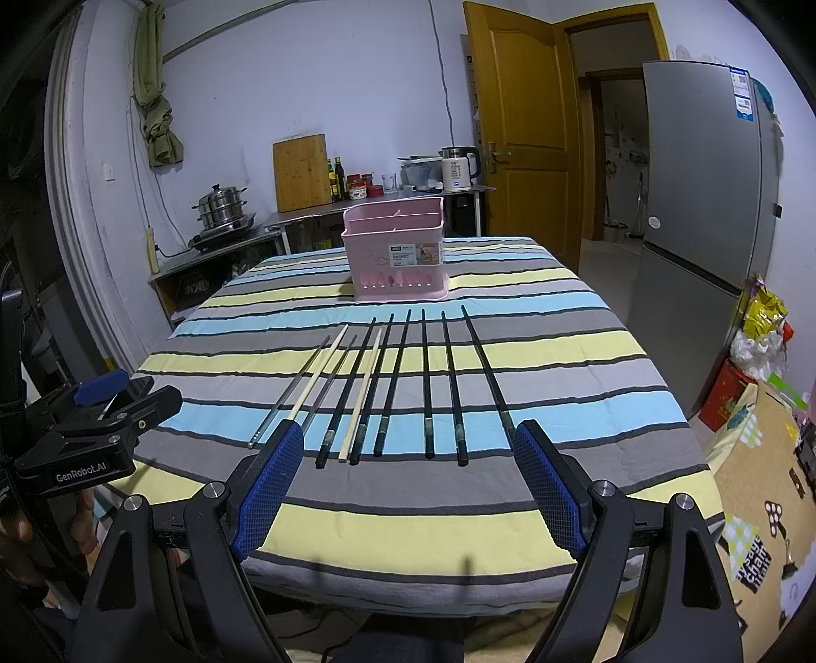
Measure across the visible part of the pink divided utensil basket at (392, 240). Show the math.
Actual size ~ 14.1 cm
Edges: (346, 254), (442, 247)
Apparent size = sqrt((442 - 346)**2 + (254 - 247)**2) = 96 px
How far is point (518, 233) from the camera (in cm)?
181.3
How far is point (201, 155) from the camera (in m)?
1.319
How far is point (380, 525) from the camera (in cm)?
19.0
